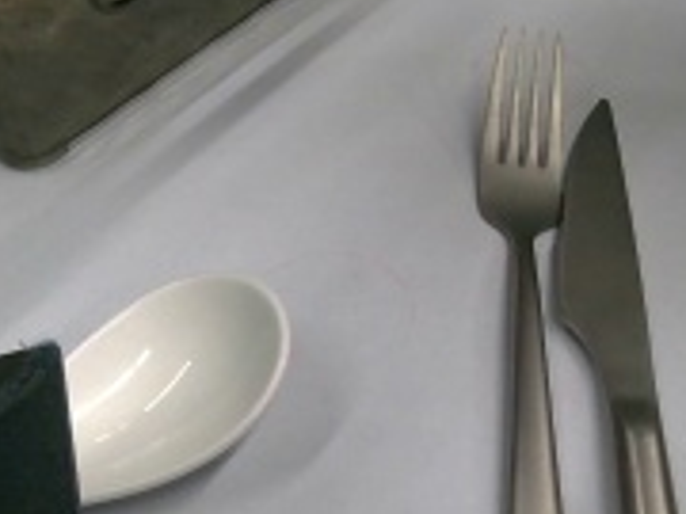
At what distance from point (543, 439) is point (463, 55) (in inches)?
6.06

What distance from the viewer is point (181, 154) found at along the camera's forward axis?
242 mm

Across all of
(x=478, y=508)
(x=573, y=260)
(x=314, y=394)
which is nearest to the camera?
(x=478, y=508)

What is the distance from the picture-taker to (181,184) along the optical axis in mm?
232

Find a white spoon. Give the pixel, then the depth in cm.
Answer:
[173,378], 18.5 cm

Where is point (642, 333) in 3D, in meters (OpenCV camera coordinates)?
(0.070, 0.018, 0.188)

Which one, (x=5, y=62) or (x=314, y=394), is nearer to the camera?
(x=314, y=394)

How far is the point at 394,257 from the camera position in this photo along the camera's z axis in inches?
8.37

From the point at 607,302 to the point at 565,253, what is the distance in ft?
0.061

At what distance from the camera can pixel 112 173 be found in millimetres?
235

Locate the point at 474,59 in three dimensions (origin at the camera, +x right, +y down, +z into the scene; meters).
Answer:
(0.045, -0.066, 0.280)

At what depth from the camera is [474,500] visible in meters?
0.163

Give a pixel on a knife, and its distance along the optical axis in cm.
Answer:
(607, 363), 18.2 cm

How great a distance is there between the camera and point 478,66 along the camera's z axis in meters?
0.276

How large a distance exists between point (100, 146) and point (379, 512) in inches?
5.47

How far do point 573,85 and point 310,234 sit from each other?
11.0cm

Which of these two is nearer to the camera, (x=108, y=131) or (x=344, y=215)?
(x=344, y=215)

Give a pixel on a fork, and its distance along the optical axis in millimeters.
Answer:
[520,336], 189 millimeters

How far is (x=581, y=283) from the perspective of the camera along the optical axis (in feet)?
0.656

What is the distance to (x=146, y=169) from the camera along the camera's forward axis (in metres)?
0.237
